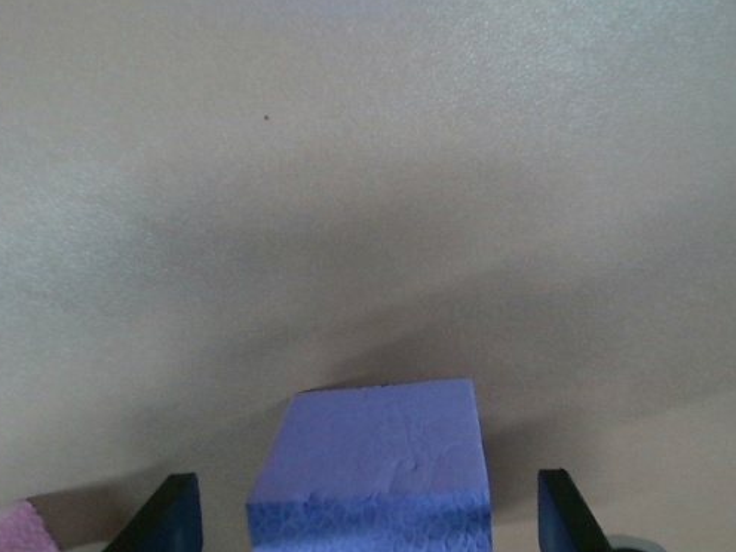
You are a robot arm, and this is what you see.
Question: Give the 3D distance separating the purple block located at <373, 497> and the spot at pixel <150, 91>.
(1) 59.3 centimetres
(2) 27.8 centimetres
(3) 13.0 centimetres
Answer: 3

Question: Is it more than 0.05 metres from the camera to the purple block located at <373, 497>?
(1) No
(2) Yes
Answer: 2

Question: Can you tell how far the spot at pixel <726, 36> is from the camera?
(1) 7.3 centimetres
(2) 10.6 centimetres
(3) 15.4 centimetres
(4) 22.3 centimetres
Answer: 3

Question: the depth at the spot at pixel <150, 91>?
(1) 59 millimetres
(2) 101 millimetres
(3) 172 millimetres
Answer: 3

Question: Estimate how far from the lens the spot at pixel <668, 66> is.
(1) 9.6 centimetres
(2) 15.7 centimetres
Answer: 2

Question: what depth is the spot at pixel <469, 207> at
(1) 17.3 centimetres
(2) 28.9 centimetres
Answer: 1

